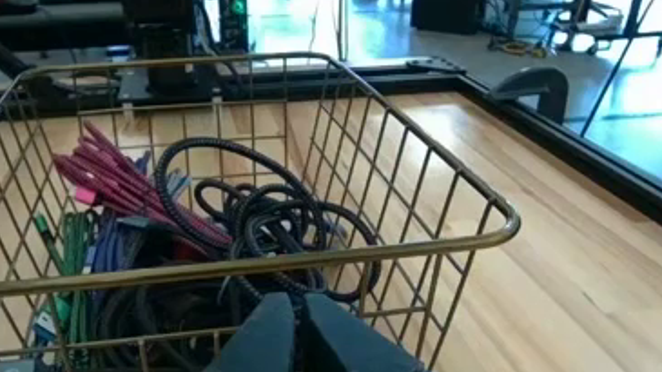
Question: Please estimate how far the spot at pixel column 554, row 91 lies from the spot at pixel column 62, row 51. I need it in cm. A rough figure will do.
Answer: 78 centimeters

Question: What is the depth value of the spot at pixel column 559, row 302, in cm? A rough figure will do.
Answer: Looks like 38 centimeters.

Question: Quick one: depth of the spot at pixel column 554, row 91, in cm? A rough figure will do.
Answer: About 74 centimeters from the camera.

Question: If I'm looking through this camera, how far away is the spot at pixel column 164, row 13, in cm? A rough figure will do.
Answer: About 65 centimeters.

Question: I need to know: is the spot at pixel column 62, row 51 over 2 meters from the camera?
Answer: No.

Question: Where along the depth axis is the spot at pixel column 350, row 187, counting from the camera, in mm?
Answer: Roughly 511 millimeters.

